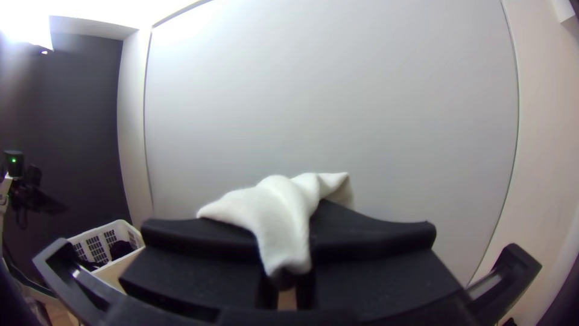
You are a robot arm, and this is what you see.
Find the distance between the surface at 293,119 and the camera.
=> Around 71.4 cm.
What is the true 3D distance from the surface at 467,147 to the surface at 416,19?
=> Around 45.9 cm.
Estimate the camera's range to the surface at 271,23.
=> Around 70.5 cm.
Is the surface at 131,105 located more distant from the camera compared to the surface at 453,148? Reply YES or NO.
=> YES.
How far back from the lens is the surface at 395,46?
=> Around 55.6 cm.
